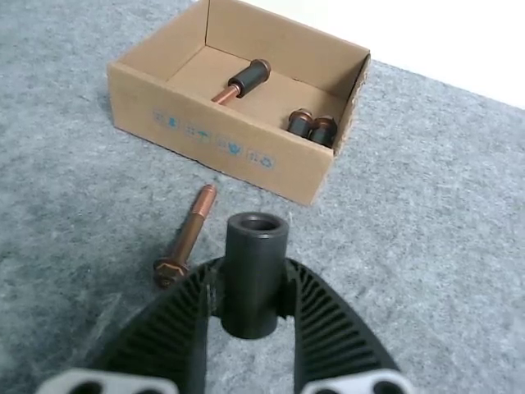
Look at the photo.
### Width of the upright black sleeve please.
2.0cm.

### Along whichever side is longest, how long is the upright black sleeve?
4.1cm.

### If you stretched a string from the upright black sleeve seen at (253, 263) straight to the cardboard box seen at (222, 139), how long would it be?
14.0cm.

